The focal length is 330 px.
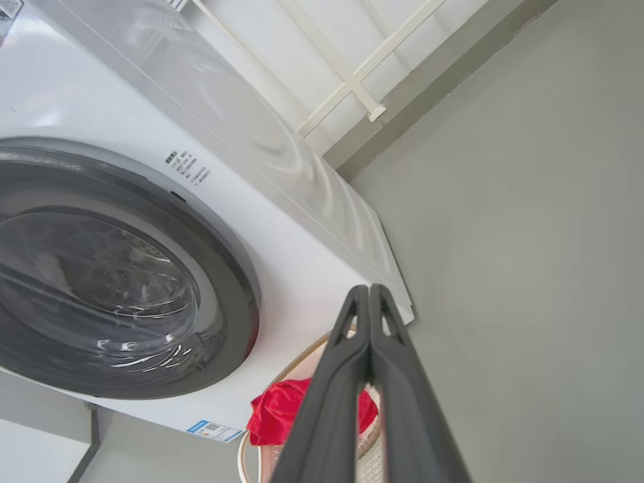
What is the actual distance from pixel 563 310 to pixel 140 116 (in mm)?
656

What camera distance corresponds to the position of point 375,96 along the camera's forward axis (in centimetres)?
149.7

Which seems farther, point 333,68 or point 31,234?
point 333,68

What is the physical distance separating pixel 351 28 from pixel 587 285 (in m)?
1.275

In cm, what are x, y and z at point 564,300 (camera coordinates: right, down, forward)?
(39.0, 9.5, 48.1)

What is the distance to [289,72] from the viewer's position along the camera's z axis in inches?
55.16

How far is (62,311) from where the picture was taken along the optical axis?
2.094ft

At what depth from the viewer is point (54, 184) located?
0.426 metres

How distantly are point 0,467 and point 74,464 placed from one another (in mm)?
311

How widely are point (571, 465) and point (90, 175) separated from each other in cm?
68.1

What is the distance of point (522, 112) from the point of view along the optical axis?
85.6 cm

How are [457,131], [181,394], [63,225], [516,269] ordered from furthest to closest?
[457,131], [181,394], [516,269], [63,225]

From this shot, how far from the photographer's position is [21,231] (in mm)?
495

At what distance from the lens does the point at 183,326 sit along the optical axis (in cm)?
63.2

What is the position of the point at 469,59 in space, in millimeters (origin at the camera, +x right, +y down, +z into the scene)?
(532, -657, 1175)

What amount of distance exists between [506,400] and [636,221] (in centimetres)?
35.7

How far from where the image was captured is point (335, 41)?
1.349 meters

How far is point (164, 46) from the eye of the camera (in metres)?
0.578

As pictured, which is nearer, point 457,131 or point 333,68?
point 457,131

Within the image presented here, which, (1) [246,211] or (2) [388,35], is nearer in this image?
(1) [246,211]

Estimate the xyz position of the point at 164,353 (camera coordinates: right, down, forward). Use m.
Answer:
(-0.300, 0.216, 0.643)

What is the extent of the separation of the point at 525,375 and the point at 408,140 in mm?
991

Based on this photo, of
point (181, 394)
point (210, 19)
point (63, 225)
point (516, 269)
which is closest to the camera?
point (63, 225)
